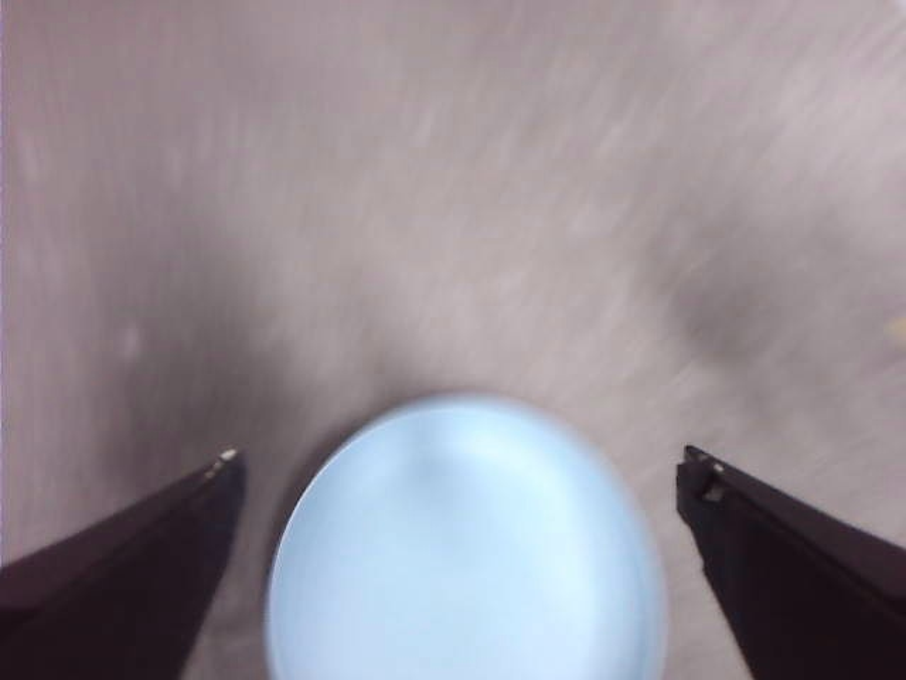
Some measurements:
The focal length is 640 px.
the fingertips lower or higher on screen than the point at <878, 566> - higher
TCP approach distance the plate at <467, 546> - 17.4 centimeters
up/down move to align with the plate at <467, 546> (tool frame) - down: 15.5 centimeters
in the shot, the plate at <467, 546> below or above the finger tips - below
